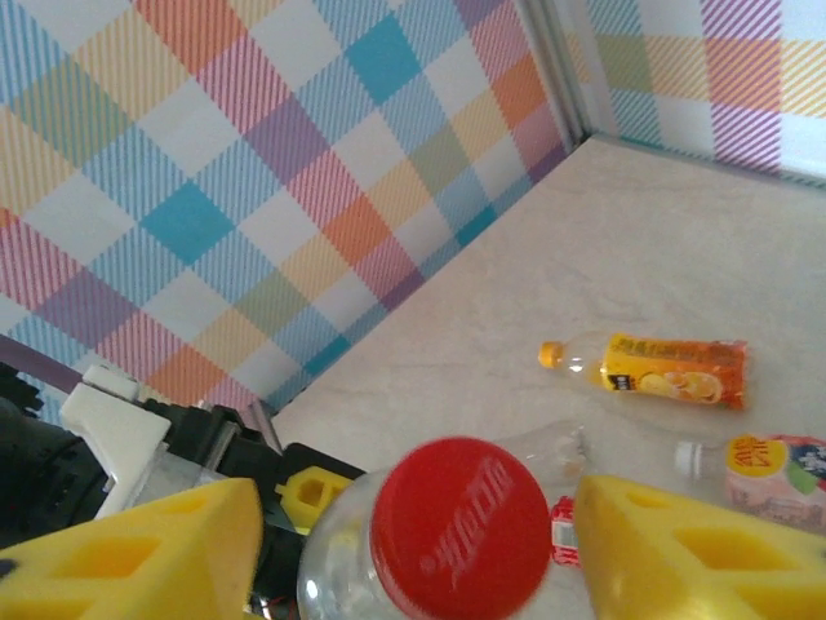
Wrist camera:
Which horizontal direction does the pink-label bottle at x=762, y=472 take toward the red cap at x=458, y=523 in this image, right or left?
left

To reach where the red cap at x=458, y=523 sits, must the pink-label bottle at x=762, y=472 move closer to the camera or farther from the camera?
closer

